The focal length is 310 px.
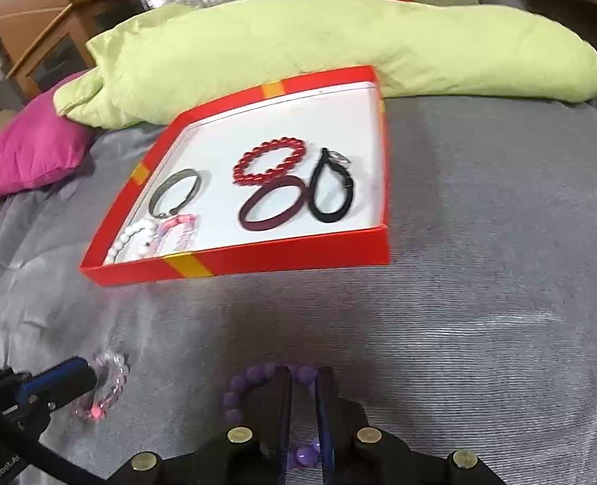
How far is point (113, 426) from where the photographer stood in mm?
149

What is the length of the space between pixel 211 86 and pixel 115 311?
302mm

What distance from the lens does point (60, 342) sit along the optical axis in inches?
8.54

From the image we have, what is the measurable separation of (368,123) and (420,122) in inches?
2.09

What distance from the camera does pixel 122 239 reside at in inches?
10.80

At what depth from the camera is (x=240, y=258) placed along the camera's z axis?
187 millimetres

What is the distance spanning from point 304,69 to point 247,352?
32.4 cm

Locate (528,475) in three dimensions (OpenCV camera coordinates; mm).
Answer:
(103, 95, 78)

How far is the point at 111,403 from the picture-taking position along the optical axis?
0.161m

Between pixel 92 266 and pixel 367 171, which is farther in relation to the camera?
pixel 92 266

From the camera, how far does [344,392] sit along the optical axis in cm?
13.2

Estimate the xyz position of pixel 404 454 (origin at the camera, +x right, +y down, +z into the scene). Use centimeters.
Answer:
(2.8, 5.3, 6.2)

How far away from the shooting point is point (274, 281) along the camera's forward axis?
18.9 cm

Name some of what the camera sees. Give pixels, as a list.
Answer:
- purple bead bracelet (246,382)

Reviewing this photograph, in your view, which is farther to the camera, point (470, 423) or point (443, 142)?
point (443, 142)

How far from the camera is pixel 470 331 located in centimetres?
13.3

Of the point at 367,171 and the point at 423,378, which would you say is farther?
the point at 367,171

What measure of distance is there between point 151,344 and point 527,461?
0.747 ft
